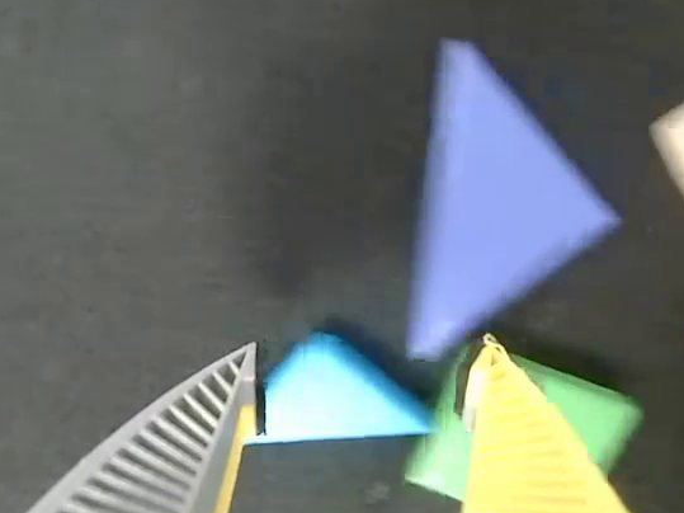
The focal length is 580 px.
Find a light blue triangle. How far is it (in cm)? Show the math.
Location: (326, 394)
Edge pixels: (335, 337), (341, 438)
Apparent size = √((341 - 335)² + (438 - 337)²) = 101 px
Physical size ≈ 2.3 cm
Distance from the camera = focal length × physical size / apparent size = 580 × 2.3 / 101 = 13.2 cm
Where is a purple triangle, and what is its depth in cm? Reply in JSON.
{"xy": [510, 210], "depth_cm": 11.2}
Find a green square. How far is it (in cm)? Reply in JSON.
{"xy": [600, 414], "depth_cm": 11.9}
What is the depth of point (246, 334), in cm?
13.5
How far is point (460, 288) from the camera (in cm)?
11.8
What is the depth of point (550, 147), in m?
0.112
